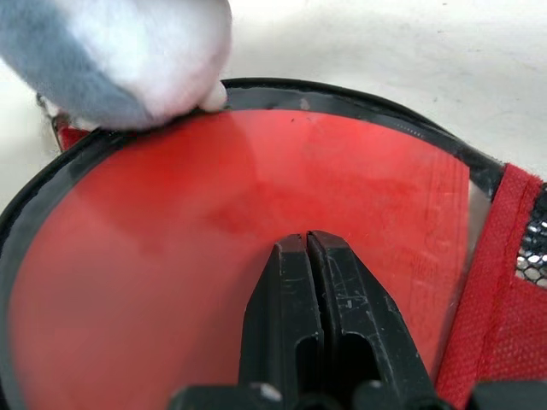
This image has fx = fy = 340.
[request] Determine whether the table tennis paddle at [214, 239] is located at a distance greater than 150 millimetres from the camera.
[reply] no
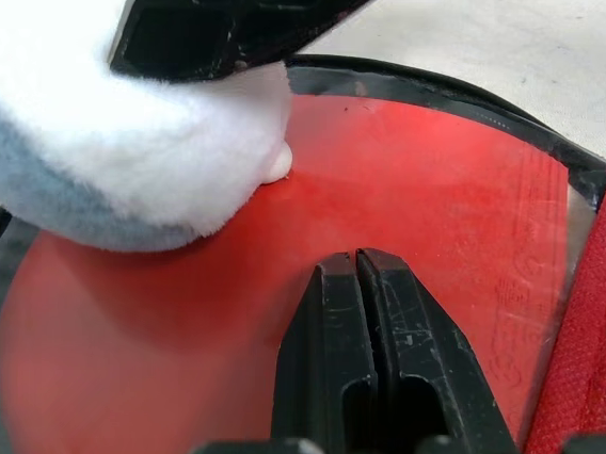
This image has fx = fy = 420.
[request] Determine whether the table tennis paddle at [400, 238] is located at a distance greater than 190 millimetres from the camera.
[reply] no
